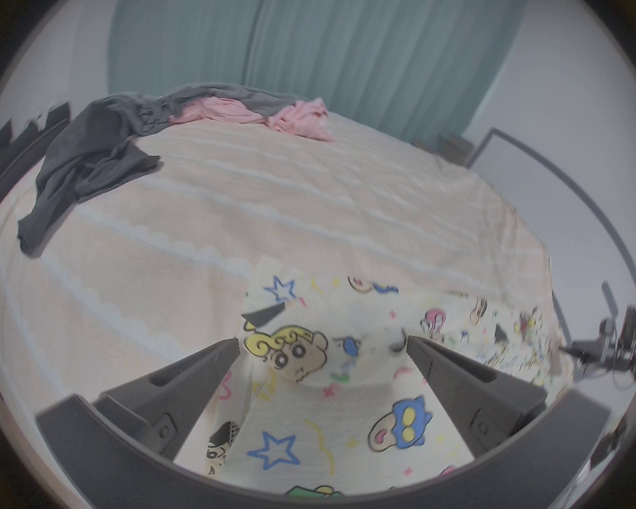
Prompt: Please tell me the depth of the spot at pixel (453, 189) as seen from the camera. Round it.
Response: I'd say 53 centimetres.

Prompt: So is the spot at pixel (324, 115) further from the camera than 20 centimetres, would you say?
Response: Yes.

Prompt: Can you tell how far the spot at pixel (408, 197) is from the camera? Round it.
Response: I'd estimate 35 centimetres.

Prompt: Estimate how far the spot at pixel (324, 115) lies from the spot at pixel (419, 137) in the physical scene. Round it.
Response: They're about 133 centimetres apart.

